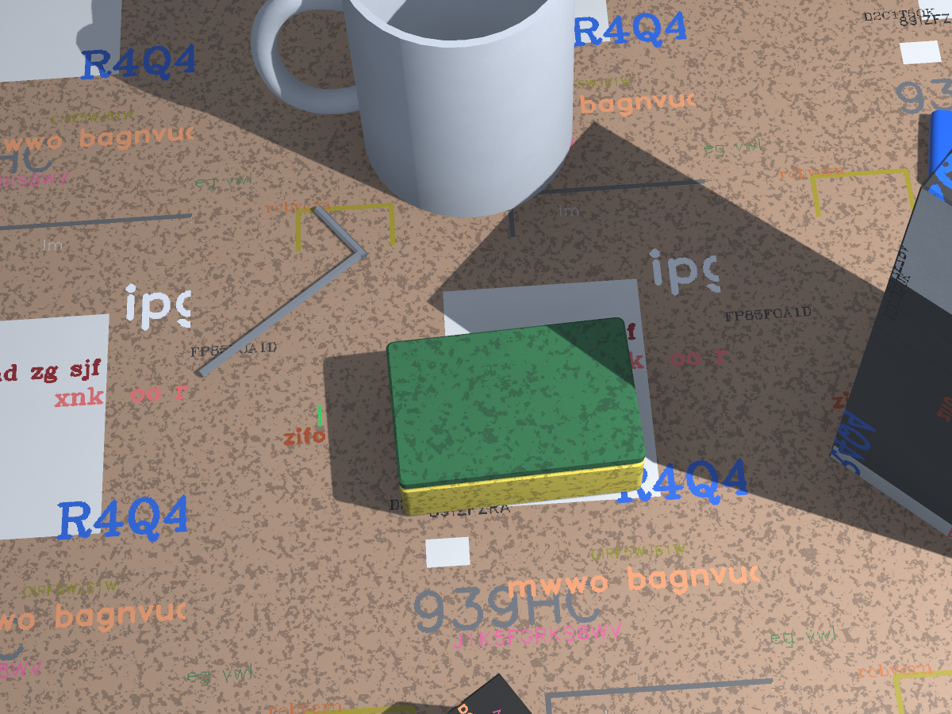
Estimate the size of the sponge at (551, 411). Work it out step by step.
Real span ≈ 8.7 cm
Opposite edges: (393, 429), (637, 402)
Span in pixels = sqrt((637 - 393)^2 + (429 - 402)^2) = 245 px
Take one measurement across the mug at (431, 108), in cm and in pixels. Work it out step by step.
Real span ≈ 10.7 cm
Opposite edges: (297, 108), (572, 108)
Span in pixels = 572 - 297 = 275 px
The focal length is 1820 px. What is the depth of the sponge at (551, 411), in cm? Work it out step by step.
Depth = focal length * real span / span in pixels = 1820 * 8.7 / 245 = 64.6 cm
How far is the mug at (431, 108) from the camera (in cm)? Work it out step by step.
Depth = focal length * real span / span in pixels = 1820 * 10.7 / 275 = 70.8 cm
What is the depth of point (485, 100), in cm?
64.9
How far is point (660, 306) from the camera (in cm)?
69.8
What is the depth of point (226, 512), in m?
0.67
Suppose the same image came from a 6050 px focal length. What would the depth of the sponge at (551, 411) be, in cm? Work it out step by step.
Depth = focal length * real span / span in pixels = 6050 * 8.7 / 245 = 214.8 cm
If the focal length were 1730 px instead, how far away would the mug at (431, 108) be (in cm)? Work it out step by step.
Depth = focal length * real span / span in pixels = 1730 * 10.7 / 275 = 67.3 cm
